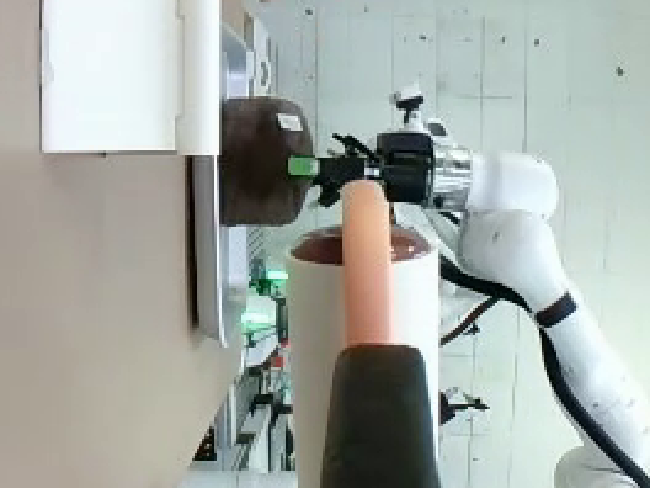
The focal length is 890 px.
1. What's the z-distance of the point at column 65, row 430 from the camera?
~51.6 cm
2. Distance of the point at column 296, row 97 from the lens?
~401.9 cm
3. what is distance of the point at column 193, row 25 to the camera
~51.5 cm
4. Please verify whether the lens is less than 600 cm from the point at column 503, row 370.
yes
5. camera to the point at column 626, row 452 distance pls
~106.6 cm
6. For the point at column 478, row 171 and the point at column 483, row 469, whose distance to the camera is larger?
the point at column 483, row 469
